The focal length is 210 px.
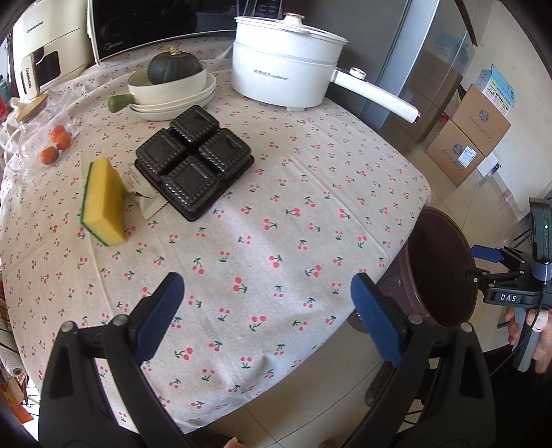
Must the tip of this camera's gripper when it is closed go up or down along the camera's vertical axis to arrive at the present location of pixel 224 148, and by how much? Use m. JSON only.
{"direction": "up", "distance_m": 0.112}

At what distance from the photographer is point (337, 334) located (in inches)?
18.23

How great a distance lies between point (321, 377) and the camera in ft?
1.308

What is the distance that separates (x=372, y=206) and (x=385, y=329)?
24.0cm

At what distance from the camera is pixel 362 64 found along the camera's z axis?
1.399 feet

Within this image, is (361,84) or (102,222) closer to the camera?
(102,222)

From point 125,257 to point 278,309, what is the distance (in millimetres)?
172

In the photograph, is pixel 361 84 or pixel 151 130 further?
pixel 361 84

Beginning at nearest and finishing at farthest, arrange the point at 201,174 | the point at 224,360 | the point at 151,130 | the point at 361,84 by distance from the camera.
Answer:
the point at 224,360
the point at 201,174
the point at 151,130
the point at 361,84

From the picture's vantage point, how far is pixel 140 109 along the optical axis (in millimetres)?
271

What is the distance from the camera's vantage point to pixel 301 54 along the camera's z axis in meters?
0.281

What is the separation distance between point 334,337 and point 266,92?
57.9 centimetres

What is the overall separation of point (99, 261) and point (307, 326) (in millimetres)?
234

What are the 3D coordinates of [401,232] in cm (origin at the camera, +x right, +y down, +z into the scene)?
(18.8, 2.2, 25.4)

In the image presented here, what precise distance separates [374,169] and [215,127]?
0.266 metres

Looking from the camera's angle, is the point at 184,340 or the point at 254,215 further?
the point at 254,215

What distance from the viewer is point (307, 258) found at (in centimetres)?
21.6

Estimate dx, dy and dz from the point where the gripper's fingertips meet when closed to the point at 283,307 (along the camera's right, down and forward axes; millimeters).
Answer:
(16, 51, 59)

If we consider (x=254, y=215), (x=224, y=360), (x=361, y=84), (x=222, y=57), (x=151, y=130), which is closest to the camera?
(x=224, y=360)

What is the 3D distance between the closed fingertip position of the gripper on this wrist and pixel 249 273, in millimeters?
82

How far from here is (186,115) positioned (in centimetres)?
22.3

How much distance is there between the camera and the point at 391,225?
0.260 meters

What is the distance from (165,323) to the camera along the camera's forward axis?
80 millimetres

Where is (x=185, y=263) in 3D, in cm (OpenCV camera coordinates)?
(-8.4, 4.8, 20.3)

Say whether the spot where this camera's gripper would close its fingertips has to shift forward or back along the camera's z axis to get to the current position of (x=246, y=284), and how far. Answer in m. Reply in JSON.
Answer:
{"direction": "forward", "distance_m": 0.072}

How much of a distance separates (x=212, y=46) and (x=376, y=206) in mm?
533

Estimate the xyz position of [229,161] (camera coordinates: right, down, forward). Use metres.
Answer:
(-0.040, -0.061, 0.224)
